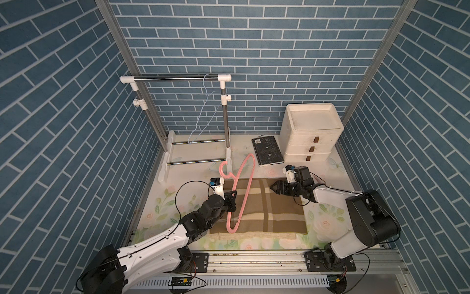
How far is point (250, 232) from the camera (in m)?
0.81
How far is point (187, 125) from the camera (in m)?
1.21
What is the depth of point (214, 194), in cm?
62.6
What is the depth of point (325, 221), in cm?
86.7
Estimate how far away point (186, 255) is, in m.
0.65
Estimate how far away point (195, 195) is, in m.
0.95
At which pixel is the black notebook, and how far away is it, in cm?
(268, 151), 111.2 cm
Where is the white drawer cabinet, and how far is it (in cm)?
(310, 132), 90.4 cm
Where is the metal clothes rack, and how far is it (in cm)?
(167, 141), 114.2 cm
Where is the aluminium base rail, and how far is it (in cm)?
(219, 272), 73.4 cm
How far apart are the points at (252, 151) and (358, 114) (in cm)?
65.5
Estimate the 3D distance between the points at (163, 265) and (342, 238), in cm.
59.1
